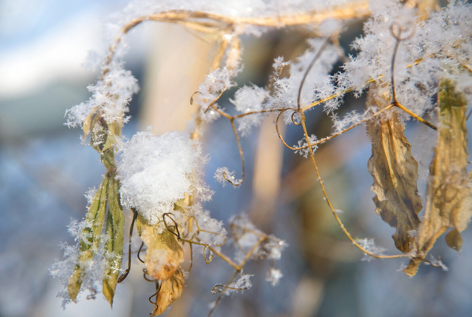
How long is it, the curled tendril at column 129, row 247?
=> 18 millimetres
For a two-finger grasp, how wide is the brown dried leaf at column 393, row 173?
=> 11 millimetres
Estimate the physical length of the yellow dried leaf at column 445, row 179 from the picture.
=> 41 millimetres
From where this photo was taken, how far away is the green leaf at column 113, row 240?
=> 69 millimetres
